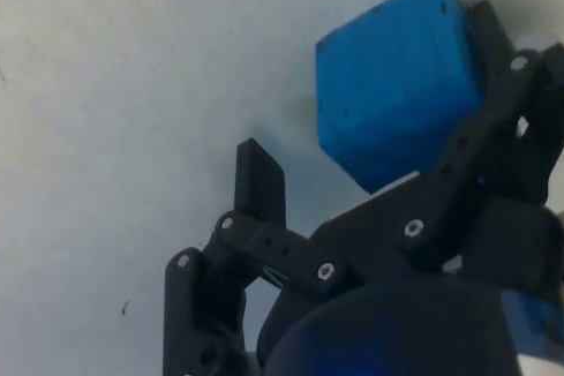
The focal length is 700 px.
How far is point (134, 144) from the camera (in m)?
0.287
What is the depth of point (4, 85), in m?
0.263
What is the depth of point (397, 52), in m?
0.213
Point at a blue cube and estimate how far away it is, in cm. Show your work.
Location: (398, 69)
Opposite edges: (318, 138), (470, 47)
Size in the image = √((470 − 318)² + (138 − 47)²) = 177 px
Real size ≈ 5.1 cm
Distance = focal length × real size / size in the image = 700 × 5.1 / 177 = 20.2 cm
